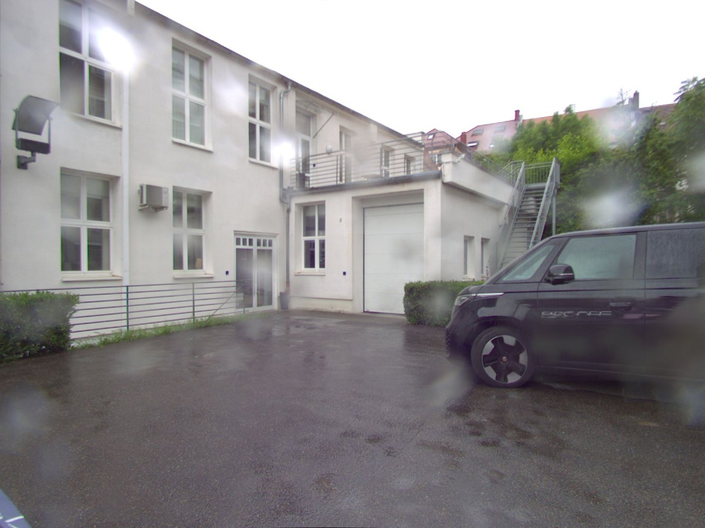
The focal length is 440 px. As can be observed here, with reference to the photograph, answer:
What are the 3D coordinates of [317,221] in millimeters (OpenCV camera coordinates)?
(-1406, -1633, 17053)

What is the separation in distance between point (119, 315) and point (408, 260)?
814 centimetres

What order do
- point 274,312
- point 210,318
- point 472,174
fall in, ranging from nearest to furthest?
point 210,318 < point 472,174 < point 274,312

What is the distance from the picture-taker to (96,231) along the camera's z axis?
40.3ft

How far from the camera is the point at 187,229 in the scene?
40.6ft

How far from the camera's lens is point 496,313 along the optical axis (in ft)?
17.4

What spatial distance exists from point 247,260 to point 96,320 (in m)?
7.04

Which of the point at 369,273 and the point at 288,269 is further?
the point at 288,269

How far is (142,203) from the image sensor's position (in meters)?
10.5

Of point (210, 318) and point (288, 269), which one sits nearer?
point (210, 318)

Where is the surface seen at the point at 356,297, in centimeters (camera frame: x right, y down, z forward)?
(9, 104, 1405)

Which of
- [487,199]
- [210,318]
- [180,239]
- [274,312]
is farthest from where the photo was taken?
[487,199]

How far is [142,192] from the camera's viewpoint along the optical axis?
34.4 ft

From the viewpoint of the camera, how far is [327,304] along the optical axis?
14426 millimetres

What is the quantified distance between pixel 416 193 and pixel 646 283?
349 inches

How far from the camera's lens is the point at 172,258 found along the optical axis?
11508mm

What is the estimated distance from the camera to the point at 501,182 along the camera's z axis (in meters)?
16.4

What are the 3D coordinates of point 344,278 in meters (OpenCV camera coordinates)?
(-0.26, 0.45, 13.99)

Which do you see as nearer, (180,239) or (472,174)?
(180,239)

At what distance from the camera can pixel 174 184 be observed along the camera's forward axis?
11.6 meters

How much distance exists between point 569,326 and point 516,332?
0.56 metres

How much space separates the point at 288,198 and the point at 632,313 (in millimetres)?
11851

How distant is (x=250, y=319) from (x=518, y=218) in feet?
43.5
